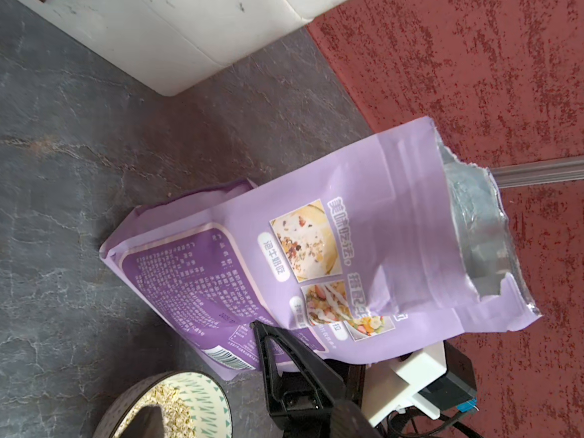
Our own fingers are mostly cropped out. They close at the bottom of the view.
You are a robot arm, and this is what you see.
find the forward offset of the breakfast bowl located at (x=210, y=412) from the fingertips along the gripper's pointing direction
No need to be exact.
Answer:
roughly 12 cm
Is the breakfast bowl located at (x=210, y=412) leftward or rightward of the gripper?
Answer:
left
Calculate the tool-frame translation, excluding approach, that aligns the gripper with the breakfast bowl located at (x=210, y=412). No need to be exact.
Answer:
3 cm to the left; 17 cm down
